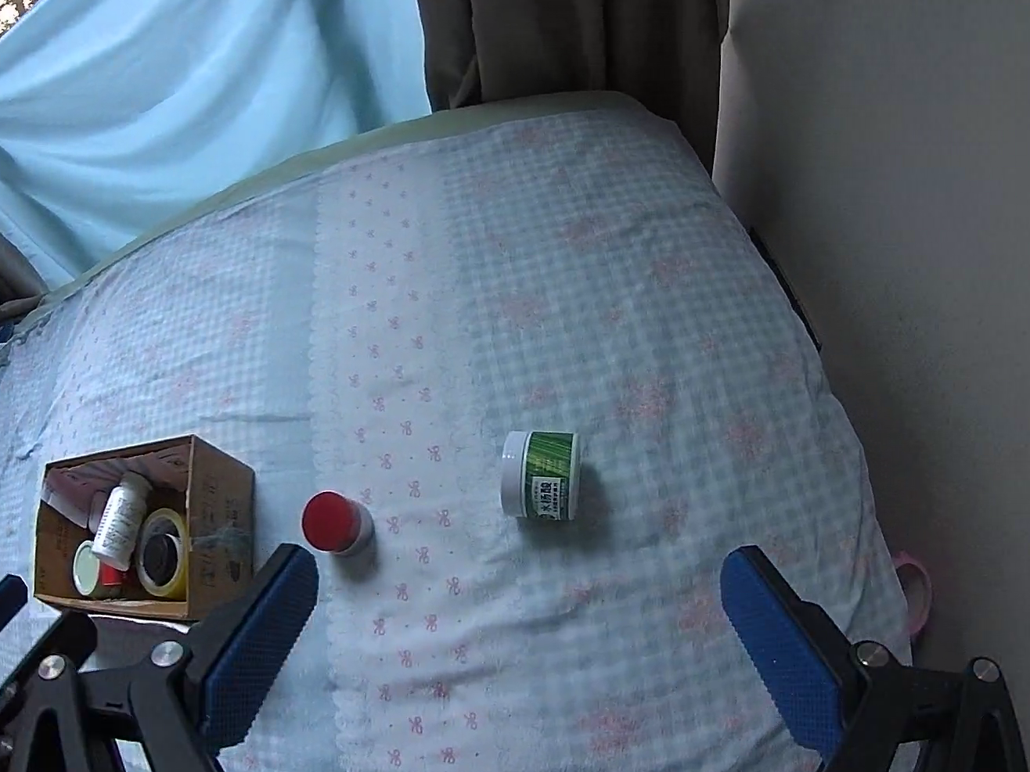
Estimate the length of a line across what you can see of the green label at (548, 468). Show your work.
Actual size ≈ 6.3 cm
Edges: (544, 518), (551, 433)
Size in pixels = √((551 - 544)² + (518 - 433)²) = 85 px
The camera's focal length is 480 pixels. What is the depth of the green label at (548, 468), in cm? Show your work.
Depth = focal length · actual size / size in pixels = 480 · 6.3 / 85 = 35.6 cm
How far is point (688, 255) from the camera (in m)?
0.478
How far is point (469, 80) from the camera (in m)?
0.639
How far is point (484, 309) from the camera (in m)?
0.481
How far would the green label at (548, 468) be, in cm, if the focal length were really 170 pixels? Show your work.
Depth = focal length · actual size / size in pixels = 170 · 6.3 / 85 = 12.6 cm
